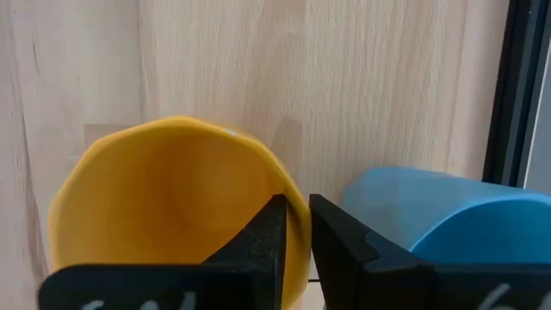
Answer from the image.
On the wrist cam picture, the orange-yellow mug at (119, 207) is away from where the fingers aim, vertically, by 6 mm down.
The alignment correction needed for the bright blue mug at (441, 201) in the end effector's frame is 57 mm right and 0 mm up.
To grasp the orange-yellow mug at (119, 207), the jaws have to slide left.
